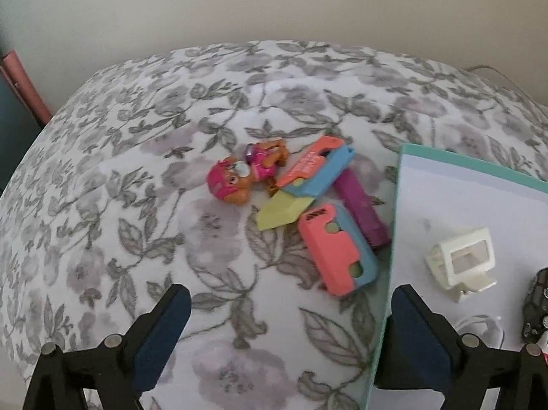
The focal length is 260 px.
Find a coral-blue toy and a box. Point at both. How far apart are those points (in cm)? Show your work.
Coral-blue toy: pixel (338, 250), depth ≈ 18.4 cm
Box: pixel (500, 183), depth ≈ 20.0 cm
Offset across the image ≈ 19.1 cm
Depth offset = 20.0 − 18.4 = 1.6 cm
Distance = √(offset across the image² + depth offset²) = √(19.1² + 1.6²) = 19.2 cm
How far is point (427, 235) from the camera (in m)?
0.196
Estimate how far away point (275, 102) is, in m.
0.303
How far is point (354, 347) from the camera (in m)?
0.166
